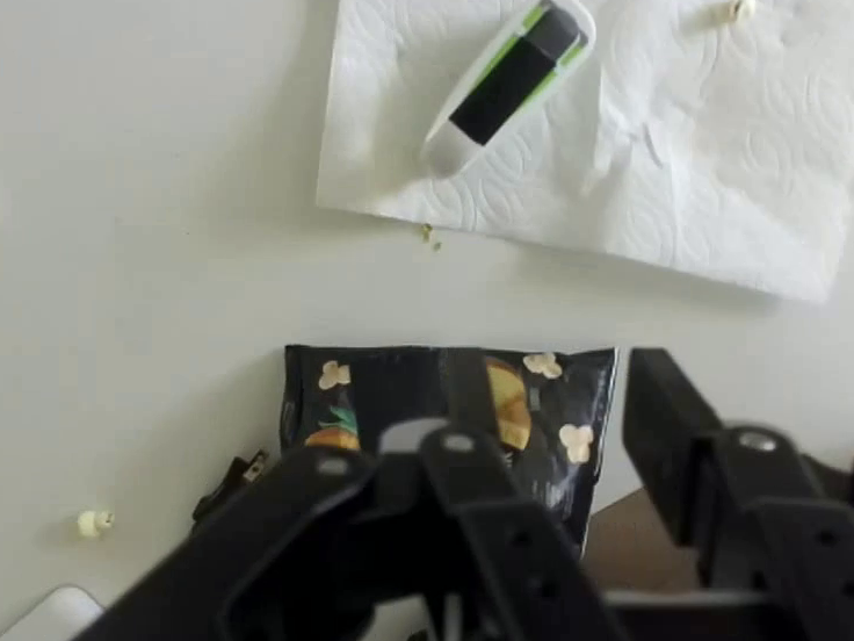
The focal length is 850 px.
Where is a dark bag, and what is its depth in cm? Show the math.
Position in the image: (405, 384)
Edges: (280, 399), (599, 447)
Apparent size = sqrt((599 - 280)**2 + (447 - 399)**2) = 323 px
Real size ~ 16.6 cm
Depth = focal length * real size / apparent size = 850 * 16.6 / 323 = 43.7 cm
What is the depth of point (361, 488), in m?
0.117
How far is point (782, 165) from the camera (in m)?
0.431
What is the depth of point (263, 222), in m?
0.448
